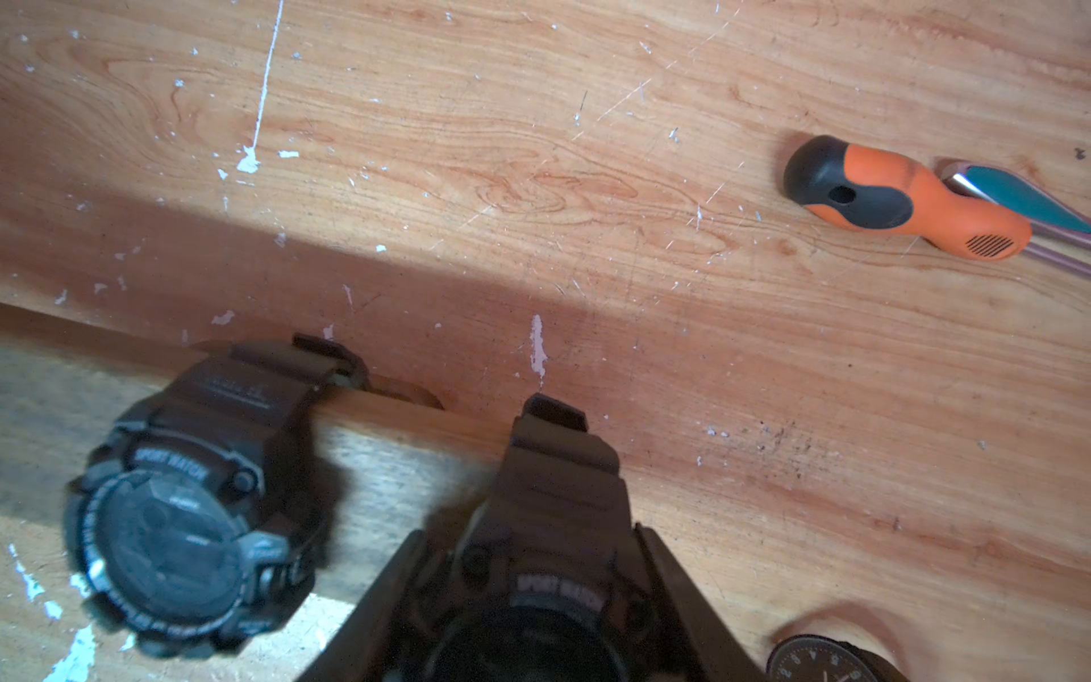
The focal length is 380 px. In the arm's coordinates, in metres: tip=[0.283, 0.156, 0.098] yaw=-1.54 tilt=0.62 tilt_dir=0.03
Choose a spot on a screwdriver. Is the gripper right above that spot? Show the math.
Screwdriver: pixel (865, 188)
Spot straight below the gripper: (536, 550)
Offset right in the image ≈ 0.146 m
Offset up in the image ≈ 0.122 m
Image right, in the arm's axes = (cos(yaw), sin(yaw)) = (cos(-1.54), sin(-1.54)) = (0.031, -1.000)
Image up, in the arm's axes = (-sin(yaw), cos(yaw)) = (1.000, 0.031)
Move = offset right * image right + offset up * image up = 0.146 * (0.031, -1.000) + 0.122 * (1.000, 0.031) = (0.127, -0.142) m
Goal = tip + move = (0.283, 0.156) + (0.127, -0.142) = (0.410, 0.014) m
Length of the move = sqrt(0.127^2 + (-0.142)^2) = 0.191 m
Lined up (within 0.02 m)? 0.191 >= 0.02, so no
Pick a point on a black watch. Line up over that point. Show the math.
Black watch: pixel (195, 515)
Spot straight below the gripper: (536, 550)
Offset right in the image ≈ -0.074 m
Offset up in the image ≈ 0.010 m
Image right, in the arm's axes = (cos(yaw), sin(yaw)) = (cos(-1.54), sin(-1.54)) = (0.031, -1.000)
Image up, in the arm's axes = (-sin(yaw), cos(yaw)) = (1.000, 0.031)
Move = offset right * image right + offset up * image up = -0.074 * (0.031, -1.000) + 0.010 * (1.000, 0.031) = (0.008, 0.074) m
Goal = tip + move = (0.283, 0.156) + (0.008, 0.074) = (0.291, 0.230) m
Length of the move = sqrt(0.008^2 + 0.074^2) = 0.074 m
Lined up already (within 0.02 m)? 0.074 >= 0.02, so no
